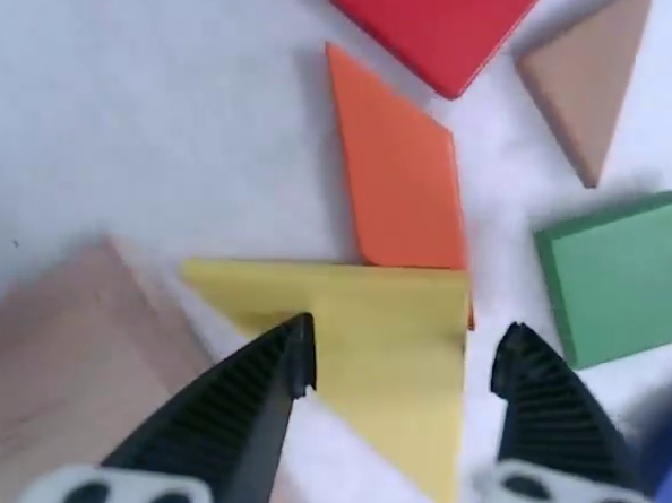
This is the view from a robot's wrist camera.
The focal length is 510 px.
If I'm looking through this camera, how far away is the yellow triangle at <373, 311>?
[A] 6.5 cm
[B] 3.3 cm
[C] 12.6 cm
[C] 12.6 cm

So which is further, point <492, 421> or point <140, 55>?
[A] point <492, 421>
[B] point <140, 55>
[A] point <492, 421>

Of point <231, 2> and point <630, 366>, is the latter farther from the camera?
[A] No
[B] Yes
[B] Yes

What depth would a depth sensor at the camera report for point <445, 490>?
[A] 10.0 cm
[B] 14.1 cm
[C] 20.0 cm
[B] 14.1 cm

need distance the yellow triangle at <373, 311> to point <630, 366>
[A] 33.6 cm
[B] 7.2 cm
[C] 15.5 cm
[B] 7.2 cm

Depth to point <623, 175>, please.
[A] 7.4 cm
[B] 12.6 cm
[B] 12.6 cm

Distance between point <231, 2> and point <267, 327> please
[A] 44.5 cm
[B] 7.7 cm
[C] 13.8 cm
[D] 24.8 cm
[B] 7.7 cm

